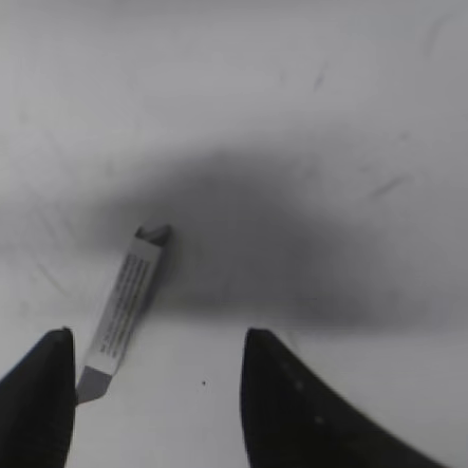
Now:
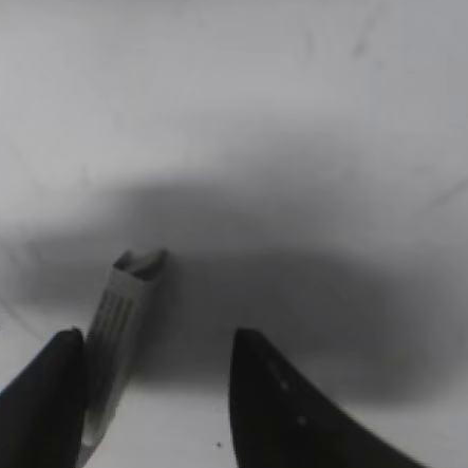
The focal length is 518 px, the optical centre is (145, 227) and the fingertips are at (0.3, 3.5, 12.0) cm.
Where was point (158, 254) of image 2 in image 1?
[165, 229]
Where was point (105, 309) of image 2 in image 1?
[127, 268]
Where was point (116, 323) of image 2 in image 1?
[137, 279]
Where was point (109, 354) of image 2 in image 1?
[130, 305]
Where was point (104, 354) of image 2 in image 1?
[126, 305]
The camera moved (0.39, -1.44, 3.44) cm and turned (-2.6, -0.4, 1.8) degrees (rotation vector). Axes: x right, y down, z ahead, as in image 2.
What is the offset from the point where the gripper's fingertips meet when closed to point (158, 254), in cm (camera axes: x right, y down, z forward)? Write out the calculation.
In image 1: (165, 229)
Lens distortion: small
Without the rotation = (165, 229) rotated by (2.6, 0.4, -1.8) degrees = (168, 205)
Disparity in y = 205 - 254 = -49 px
Pixels from centre = 205 - 227 = -22 px
Depth = (focal length · move down - pixels from centre · move ahead) / disparity = (518 · (-1.44) - (-22) · 3.44) / (-49) = (-745.92 - (-75.68)) / (-49) = -670.24 / (-49) = 13.7 cm
Right of the camera = (x - centre x) · depth / focal length = (158 - 145) · 13.7 / 518 = 0.3 cm
Down from the camera = (y - centre y) · depth / focal length = (254 - 227) · 13.7 / 518 = 0.7 cm
Offset = (right, down, depth) - fingertips = (0.3, 0.7, 13.7) - (0.3, 3.5, 12.0) = (0.0, -2.8, 1.7) cm
Would closing now pinch that exact spot? no
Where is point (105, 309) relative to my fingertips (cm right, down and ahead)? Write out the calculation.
In image 1: (127, 268)
Lens distortion: small
Without the rotation = (127, 268) rotated by (2.6, 0.4, -1.8) degrees = (132, 245)
Disparity in y = 245 - 309 = -64 px
Pixels from centre = 245 - 227 = 18 px
Depth = (focal length · move down - pixels from centre · move ahead) / disparity = (518 · (-1.44) - 18 · 3.44) / (-64) = (-745.92 - 61.92) / (-64) = -807.84 / (-64) = 12.6 cm
Right of the camera = (x - centre x) · depth / focal length = (105 - 145) · 12.6 / 518 = -1.0 cm
Down from the camera = (y - centre y) · depth / focal length = (309 - 227) · 12.6 / 518 = 2.0 cm
Offset = (right, down, depth) - fingertips = (-1.0, 2.0, 12.6) - (0.3, 3.5, 12.0) = (-1.3, -1.5, 0.6) cm
Would closing now pinch that exact spot? maybe
